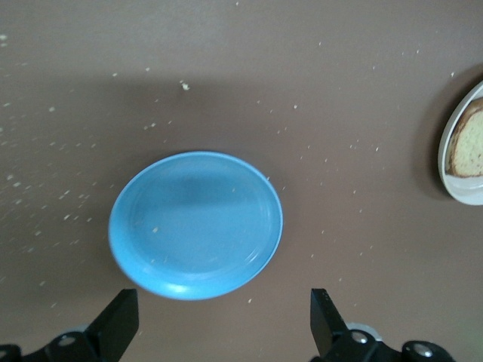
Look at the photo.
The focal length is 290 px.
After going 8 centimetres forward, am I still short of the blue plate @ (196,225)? Yes.
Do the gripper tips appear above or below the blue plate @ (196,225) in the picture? Below.
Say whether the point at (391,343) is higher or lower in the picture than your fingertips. Lower.
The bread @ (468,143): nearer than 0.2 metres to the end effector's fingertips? No.
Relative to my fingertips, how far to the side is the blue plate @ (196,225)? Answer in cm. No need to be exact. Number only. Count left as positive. 5
